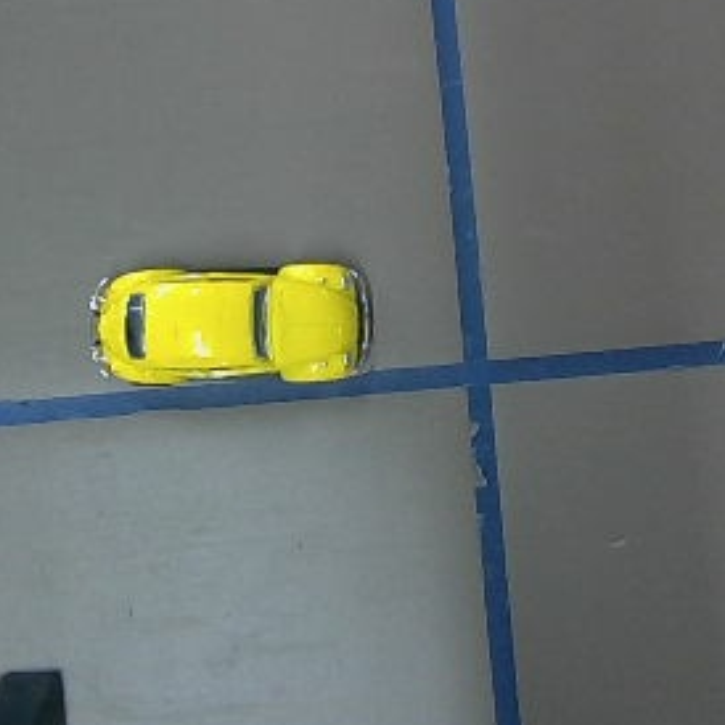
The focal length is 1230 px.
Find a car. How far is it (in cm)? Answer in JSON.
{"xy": [295, 321], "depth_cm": 48.1}
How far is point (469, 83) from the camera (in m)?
0.515
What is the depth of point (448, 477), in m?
0.508
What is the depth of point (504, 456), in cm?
50.7
